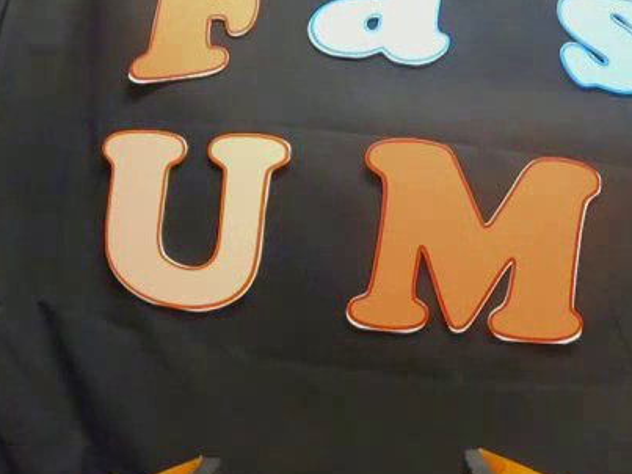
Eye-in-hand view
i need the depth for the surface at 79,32 Relative to the camera, the surface at 79,32 sits at a depth of 85.7 centimetres.
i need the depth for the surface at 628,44 Relative to the camera, the surface at 628,44 sits at a depth of 65.8 centimetres.
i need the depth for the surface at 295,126 Relative to the camera, the surface at 295,126 sits at a depth of 74.2 centimetres.
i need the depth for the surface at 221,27 Relative to the camera, the surface at 221,27 sits at a depth of 80.6 centimetres.
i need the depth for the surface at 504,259 Relative to the camera, the surface at 504,259 sits at a depth of 66.4 centimetres.
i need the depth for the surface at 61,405 Relative to the camera, the surface at 61,405 sits at a depth of 78.3 centimetres.
